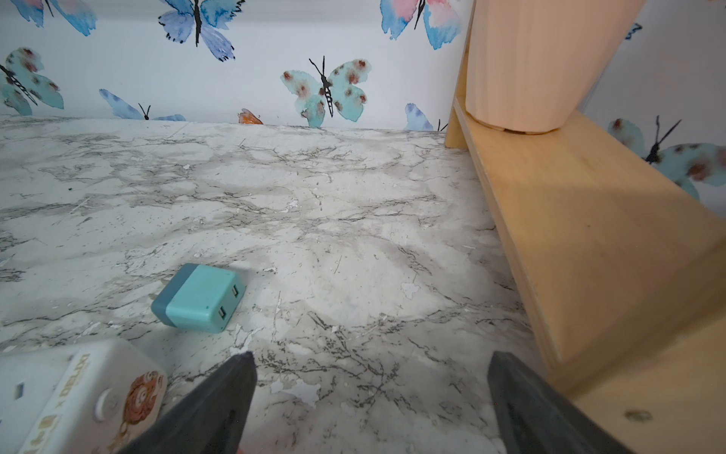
> Gripper needs to go left or right to reach the teal adapter?
a: right
b: left
b
> what's the forward distance to the teal adapter from the fingertips along the gripper's axis
a: 7.6cm
b: 4.3cm
a
